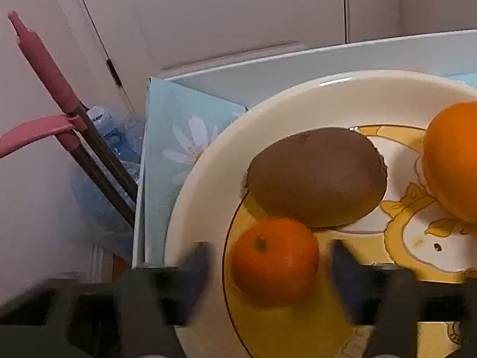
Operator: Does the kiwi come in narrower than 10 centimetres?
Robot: yes
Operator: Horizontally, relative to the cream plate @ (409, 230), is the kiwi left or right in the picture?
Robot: left
